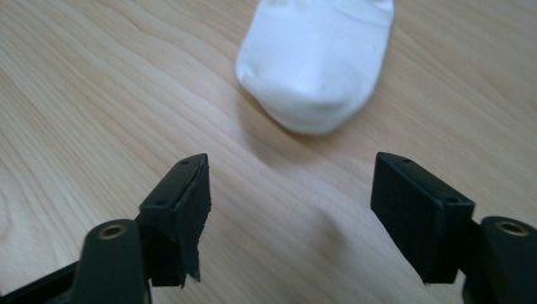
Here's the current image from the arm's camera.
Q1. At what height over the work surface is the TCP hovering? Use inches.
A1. The tips are 0.7 inches up.

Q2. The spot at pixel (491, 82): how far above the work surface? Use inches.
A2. Its height is 0.0 inches.

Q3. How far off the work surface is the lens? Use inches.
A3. It's 4.7 inches up.

